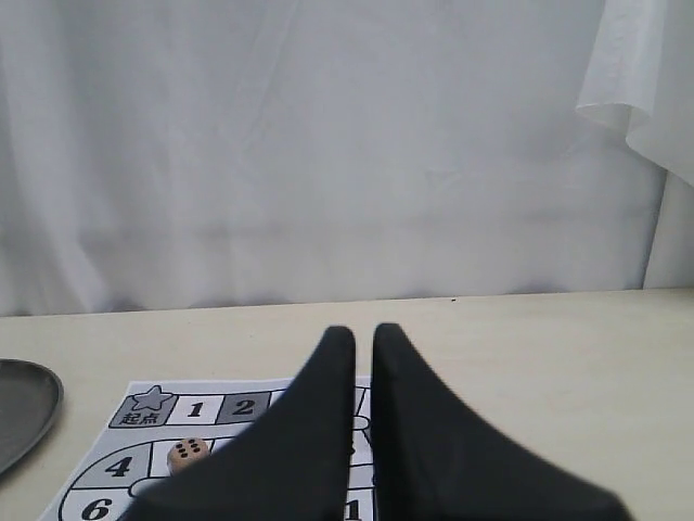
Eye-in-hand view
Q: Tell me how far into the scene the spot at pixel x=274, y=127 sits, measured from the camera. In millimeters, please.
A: About 683 millimeters.
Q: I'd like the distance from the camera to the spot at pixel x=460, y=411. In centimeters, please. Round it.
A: The depth is 8 centimeters.
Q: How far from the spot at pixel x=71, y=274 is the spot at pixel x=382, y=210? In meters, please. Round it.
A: That's roughly 0.43 meters.
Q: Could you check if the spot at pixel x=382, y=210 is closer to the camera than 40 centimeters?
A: no
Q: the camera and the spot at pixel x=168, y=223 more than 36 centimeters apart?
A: yes
